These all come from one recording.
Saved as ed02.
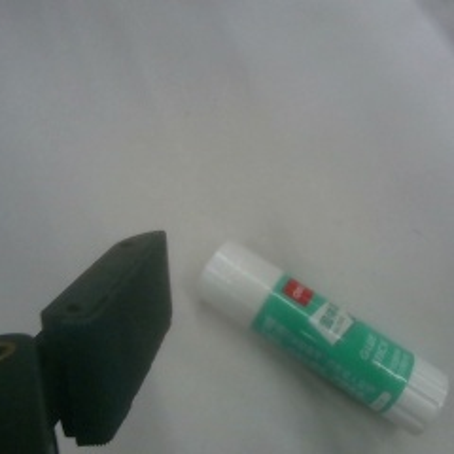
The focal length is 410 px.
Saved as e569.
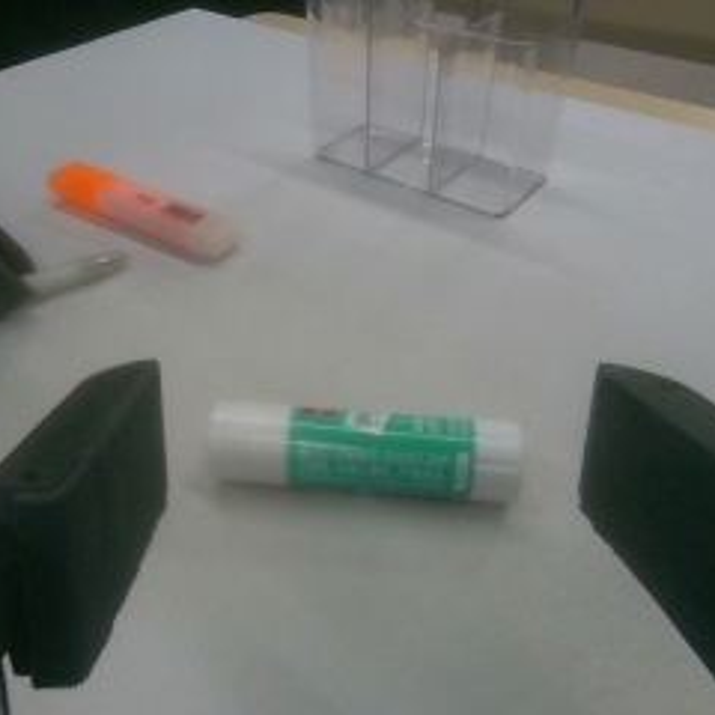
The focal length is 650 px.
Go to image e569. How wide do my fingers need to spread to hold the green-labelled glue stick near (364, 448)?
2.4 cm
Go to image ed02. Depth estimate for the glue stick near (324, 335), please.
14.4 cm
